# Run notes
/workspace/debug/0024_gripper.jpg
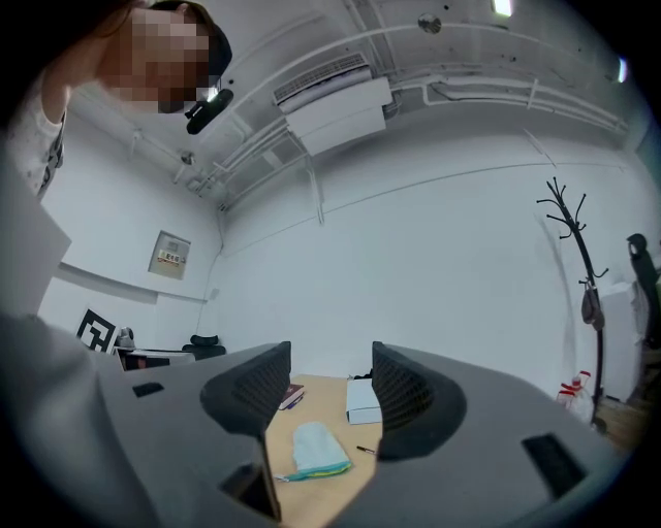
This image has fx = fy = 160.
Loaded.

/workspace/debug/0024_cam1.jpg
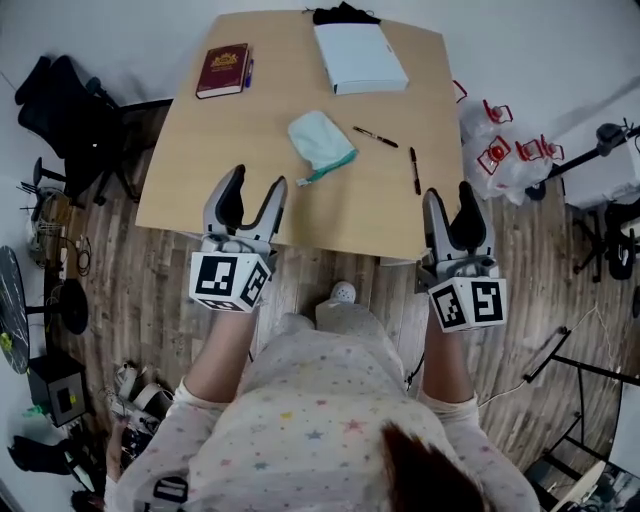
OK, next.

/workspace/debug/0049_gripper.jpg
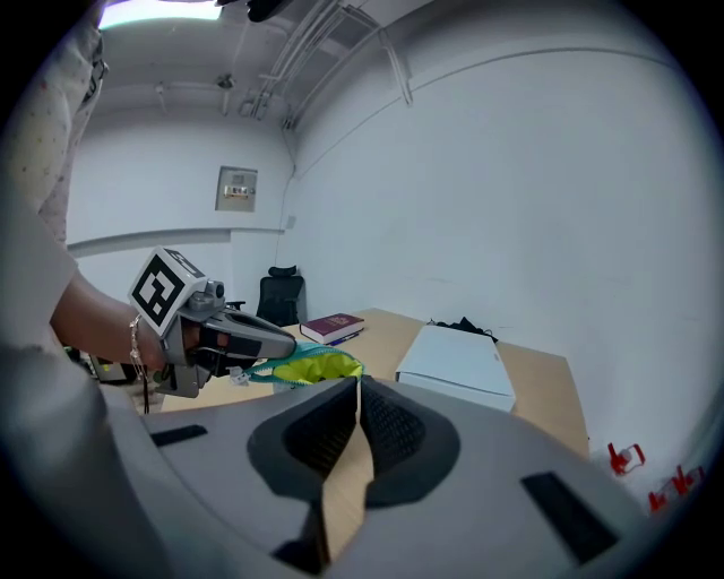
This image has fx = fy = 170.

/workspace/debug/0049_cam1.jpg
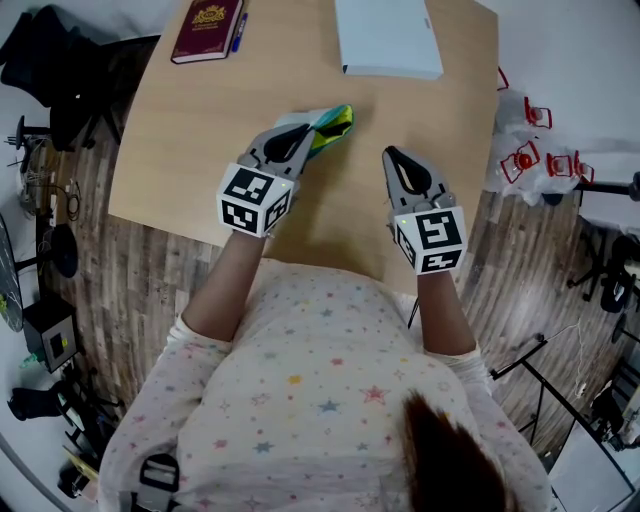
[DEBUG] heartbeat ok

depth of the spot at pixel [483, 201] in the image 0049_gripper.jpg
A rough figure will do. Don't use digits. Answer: fifty-six centimetres
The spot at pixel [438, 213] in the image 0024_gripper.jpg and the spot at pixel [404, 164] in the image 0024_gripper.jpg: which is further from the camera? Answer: the spot at pixel [404, 164] in the image 0024_gripper.jpg
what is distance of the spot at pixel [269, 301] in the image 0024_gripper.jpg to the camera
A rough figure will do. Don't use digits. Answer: one hundred forty-one centimetres
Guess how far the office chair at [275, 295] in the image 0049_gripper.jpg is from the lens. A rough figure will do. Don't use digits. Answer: one hundred seventy-four centimetres
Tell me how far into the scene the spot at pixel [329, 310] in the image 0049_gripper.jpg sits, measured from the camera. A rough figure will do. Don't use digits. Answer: one hundred fifty-three centimetres
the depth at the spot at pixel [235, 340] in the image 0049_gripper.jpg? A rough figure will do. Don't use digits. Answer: fifteen centimetres
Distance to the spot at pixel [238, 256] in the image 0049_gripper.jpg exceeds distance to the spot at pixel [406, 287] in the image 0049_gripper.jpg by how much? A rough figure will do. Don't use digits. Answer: eighty-four centimetres
